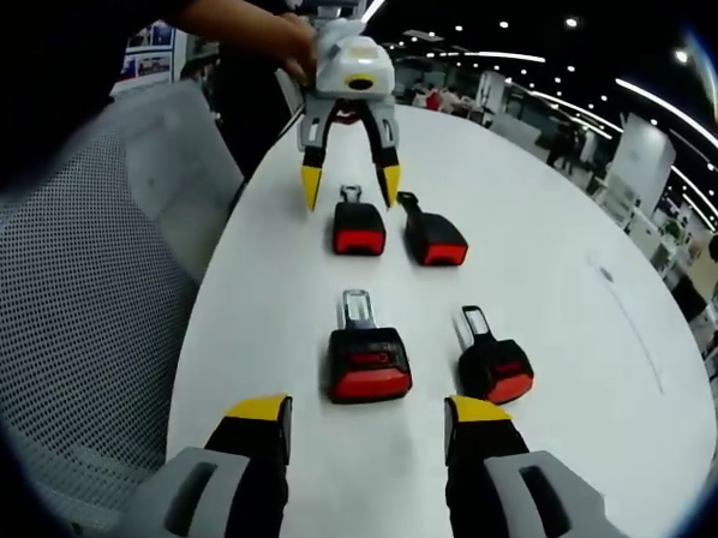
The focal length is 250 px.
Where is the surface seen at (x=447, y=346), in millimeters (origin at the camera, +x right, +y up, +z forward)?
(72, -62, 191)

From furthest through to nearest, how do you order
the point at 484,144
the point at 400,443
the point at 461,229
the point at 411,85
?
the point at 411,85 > the point at 484,144 > the point at 461,229 > the point at 400,443

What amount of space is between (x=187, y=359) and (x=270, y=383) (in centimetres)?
7.1

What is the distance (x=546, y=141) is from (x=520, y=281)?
18.346 feet

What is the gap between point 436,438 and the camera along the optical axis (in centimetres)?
13.7

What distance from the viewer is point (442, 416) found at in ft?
0.49

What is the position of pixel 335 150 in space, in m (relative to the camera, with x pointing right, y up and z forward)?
(-0.049, 0.248, 0.494)

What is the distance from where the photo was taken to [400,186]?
391 mm

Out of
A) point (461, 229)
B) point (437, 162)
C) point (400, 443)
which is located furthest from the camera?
point (437, 162)

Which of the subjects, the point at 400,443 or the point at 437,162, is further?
the point at 437,162

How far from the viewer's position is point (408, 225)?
0.28m

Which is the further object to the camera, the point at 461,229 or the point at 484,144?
the point at 484,144

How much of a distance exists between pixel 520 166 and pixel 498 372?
844 millimetres

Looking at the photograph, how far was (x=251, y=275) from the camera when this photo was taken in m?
0.22

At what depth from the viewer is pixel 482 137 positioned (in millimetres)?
950

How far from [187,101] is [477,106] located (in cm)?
545.9

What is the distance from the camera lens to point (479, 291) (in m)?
0.24

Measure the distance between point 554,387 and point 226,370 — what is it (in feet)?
0.91

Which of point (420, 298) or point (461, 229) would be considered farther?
point (461, 229)

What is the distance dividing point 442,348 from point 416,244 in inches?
4.44

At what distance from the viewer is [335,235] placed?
0.787 ft

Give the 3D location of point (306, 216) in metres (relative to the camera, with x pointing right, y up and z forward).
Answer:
(-0.063, 0.063, 0.300)

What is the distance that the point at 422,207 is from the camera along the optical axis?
35.0 cm
